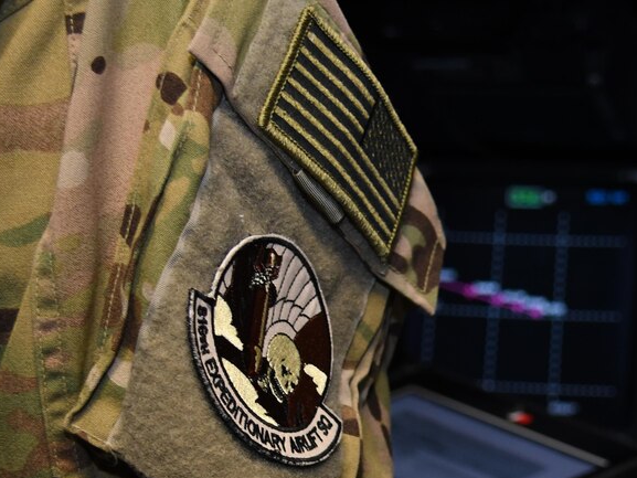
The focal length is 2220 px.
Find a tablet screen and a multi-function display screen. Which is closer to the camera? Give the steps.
Tablet screen: pixel (467, 466), depth ~ 127.2 cm
Multi-function display screen: pixel (541, 288), depth ~ 171.9 cm
Comparison: 127.2 < 171.9
Closer: tablet screen
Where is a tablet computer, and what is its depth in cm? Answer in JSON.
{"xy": [491, 473], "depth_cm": 126.1}
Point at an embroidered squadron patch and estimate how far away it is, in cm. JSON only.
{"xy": [267, 351], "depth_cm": 78.8}
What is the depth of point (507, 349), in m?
1.723
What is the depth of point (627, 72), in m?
1.589
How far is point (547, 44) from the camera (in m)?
1.543
